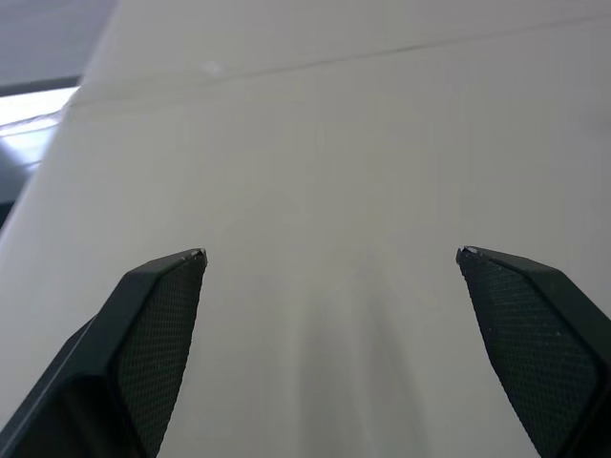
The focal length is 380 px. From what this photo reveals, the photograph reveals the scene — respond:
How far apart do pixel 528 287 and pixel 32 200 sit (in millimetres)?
282

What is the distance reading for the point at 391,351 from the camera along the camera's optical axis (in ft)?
0.479

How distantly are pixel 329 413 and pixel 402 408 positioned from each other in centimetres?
2.6

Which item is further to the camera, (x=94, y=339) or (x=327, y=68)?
(x=327, y=68)

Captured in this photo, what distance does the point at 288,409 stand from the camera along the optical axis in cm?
14.0

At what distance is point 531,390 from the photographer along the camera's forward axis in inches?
2.79

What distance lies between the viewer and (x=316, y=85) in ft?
0.855

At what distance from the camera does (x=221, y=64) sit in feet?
0.990

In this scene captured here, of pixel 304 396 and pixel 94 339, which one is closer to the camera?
pixel 94 339

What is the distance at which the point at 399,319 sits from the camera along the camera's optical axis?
6.01 inches

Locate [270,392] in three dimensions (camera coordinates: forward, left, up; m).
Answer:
(0.143, 0.011, -0.062)

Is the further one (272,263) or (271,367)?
(272,263)

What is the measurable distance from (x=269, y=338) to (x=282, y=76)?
0.198 m

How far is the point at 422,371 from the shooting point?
0.451 ft

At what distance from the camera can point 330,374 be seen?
0.479 feet

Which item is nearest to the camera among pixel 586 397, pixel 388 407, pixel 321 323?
pixel 586 397

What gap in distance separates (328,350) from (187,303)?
0.080 meters

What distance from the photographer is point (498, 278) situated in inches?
3.21

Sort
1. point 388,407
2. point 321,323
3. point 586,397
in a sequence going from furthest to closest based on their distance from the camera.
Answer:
point 321,323 → point 388,407 → point 586,397

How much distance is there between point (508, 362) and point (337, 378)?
0.079m

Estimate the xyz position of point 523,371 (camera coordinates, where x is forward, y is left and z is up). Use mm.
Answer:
(73, -45, -28)

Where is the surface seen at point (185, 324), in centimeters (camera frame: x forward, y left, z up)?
(8.6, 2.6, -2.2)
